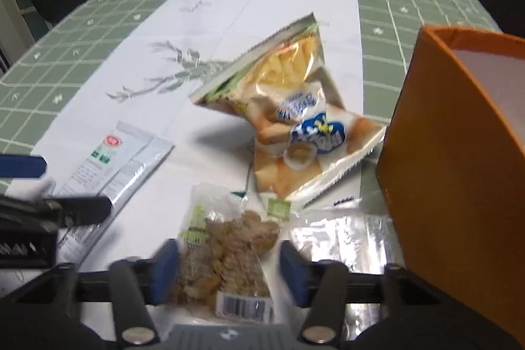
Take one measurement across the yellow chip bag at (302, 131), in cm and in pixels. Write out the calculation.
True size ≈ 10.4 cm
Opposite edges: (248, 51), (336, 181)
Size in the image = √((336 − 248)² + (181 − 51)²) = 157 px
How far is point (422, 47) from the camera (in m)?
0.12
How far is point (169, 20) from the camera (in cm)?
37.8
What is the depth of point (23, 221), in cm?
10.6
